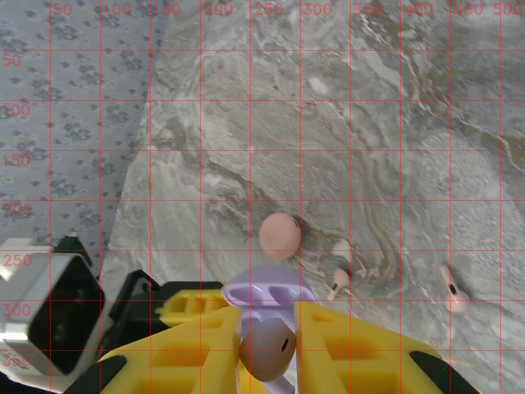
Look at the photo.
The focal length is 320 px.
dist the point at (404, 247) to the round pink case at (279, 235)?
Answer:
approximately 12.1 centimetres
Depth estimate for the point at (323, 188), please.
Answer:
approximately 32.4 centimetres
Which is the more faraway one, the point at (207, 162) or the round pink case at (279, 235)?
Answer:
the point at (207, 162)
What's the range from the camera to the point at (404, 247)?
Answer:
approximately 26.1 centimetres
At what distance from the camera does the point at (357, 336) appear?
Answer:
approximately 7.1 centimetres
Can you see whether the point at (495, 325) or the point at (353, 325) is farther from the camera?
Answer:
the point at (495, 325)
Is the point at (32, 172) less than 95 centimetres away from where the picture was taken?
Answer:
yes
